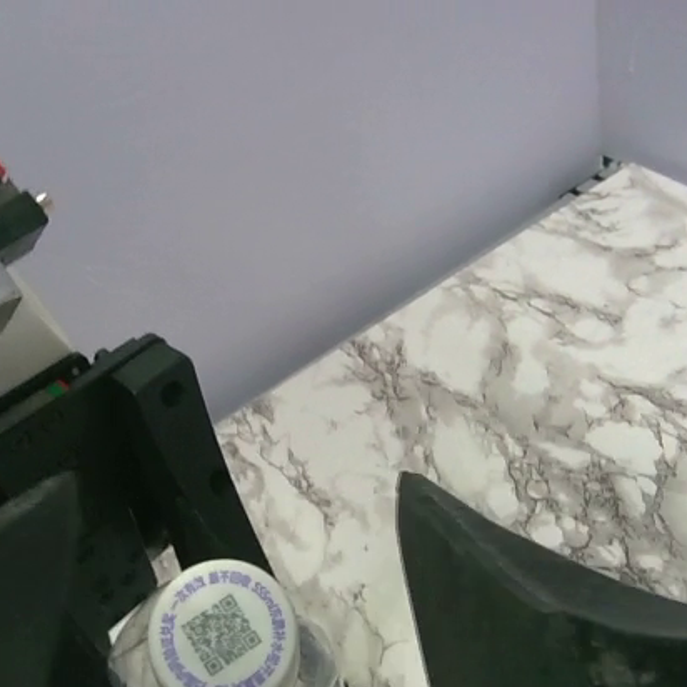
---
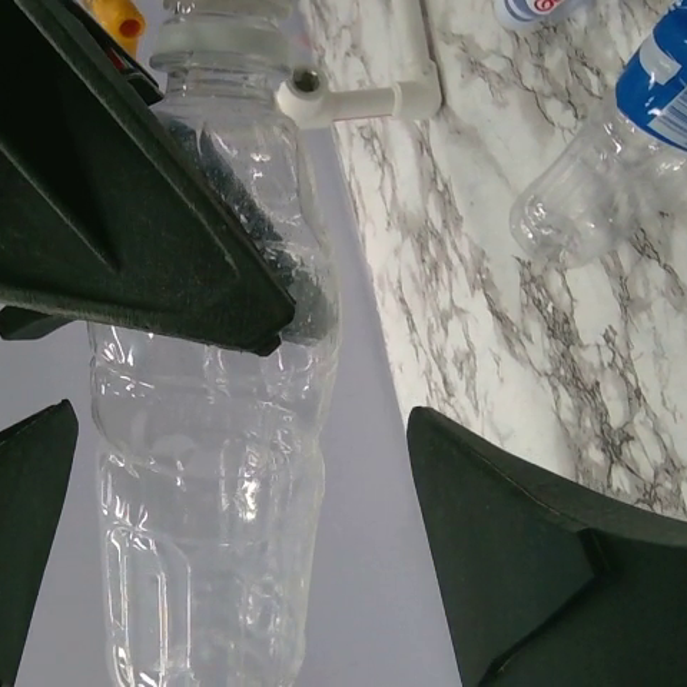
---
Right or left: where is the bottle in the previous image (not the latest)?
left
